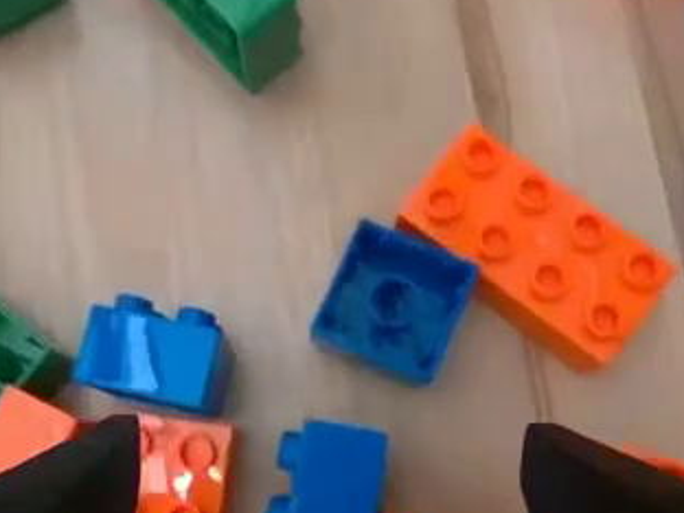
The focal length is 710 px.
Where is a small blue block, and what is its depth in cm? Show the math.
Location: (327, 494)
Endpoints: (288, 487), (380, 507)
Apparent span = sqrt((380 - 288)^2 + (507 - 487)^2) = 94 px
Physical span ≈ 2.1 cm
Distance = focal length * physical span / apparent span = 710 * 2.1 / 94 = 15.9 cm
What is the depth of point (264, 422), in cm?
19.5
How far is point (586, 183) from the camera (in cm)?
20.2
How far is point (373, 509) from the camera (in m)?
0.161
